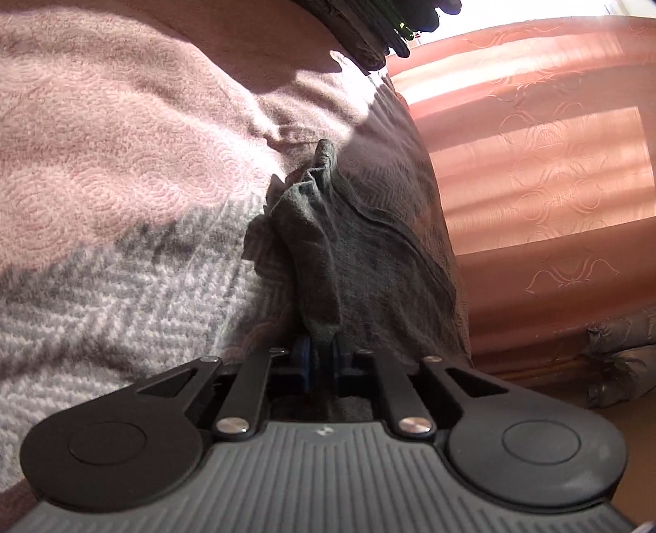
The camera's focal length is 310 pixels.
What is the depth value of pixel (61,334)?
7.6 cm.
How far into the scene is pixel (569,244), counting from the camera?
71.4 cm.
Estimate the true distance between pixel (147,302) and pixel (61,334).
4.1 cm.
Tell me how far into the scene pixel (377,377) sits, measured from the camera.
8.5 cm.
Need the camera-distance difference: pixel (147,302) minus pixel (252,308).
-4.1 cm.
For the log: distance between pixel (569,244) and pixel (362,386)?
94.0 cm.
